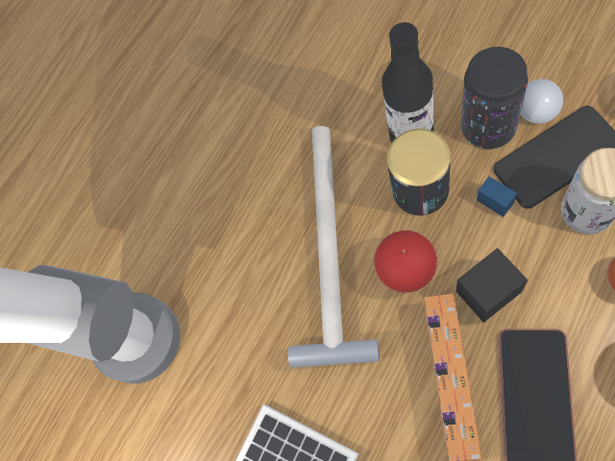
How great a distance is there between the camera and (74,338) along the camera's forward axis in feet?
2.285

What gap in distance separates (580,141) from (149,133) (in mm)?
601

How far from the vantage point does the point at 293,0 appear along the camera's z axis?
3.412 feet

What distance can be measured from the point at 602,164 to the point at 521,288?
0.554 ft

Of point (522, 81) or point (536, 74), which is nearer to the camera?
point (522, 81)

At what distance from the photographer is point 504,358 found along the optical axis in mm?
808

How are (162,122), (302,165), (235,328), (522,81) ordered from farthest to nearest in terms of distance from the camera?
(162,122), (302,165), (235,328), (522,81)

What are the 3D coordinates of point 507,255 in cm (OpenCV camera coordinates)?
(25.1, 3.2, 85.5)

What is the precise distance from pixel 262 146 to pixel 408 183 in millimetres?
258

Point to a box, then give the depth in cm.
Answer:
(490, 284), 78.8 cm

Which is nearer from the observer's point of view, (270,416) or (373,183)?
(270,416)

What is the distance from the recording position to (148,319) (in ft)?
2.858

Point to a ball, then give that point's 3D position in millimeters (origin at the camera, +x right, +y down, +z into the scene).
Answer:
(542, 101), at (295, -162, 857)

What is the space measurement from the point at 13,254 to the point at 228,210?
32.2 centimetres

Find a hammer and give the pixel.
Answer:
(329,275)

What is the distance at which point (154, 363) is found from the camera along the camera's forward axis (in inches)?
33.69

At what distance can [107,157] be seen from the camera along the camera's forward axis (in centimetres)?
100.9

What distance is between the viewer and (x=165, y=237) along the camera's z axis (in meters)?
0.949

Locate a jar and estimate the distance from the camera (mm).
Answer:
(493,97), 780 mm

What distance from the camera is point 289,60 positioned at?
39.63 inches

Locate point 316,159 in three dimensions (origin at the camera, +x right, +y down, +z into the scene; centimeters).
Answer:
(1.2, -9.5, 92.0)
